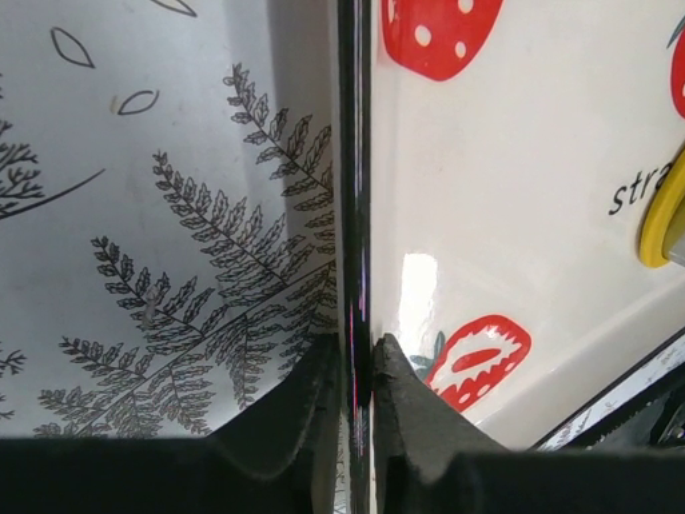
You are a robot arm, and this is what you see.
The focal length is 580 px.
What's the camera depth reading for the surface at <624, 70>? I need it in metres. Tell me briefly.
The surface at <624, 70> sits 0.163 m from the camera.
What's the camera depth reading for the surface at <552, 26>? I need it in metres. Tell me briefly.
The surface at <552, 26> sits 0.136 m from the camera.
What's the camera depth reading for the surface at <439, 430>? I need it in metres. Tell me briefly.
The surface at <439, 430> sits 0.082 m from the camera.
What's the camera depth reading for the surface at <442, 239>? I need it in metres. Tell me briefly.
The surface at <442, 239> sits 0.151 m from the camera.
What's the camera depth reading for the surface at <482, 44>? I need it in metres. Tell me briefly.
The surface at <482, 44> sits 0.125 m from the camera.
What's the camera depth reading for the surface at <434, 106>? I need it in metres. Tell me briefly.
The surface at <434, 106> sits 0.126 m from the camera.
